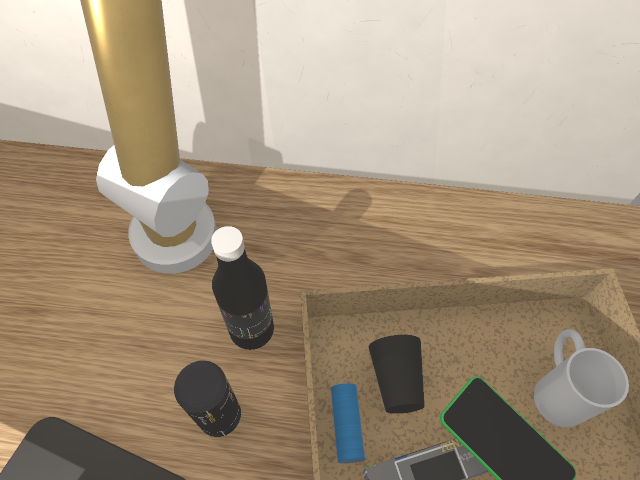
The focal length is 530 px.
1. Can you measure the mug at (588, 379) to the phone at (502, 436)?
14.2 centimetres
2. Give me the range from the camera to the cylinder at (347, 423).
61.0 centimetres
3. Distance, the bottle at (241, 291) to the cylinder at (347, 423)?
20.2 centimetres
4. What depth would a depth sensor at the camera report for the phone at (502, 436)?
58.6 centimetres
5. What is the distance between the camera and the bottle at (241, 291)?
55.9 centimetres
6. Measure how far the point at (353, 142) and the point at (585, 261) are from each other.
39.0 centimetres
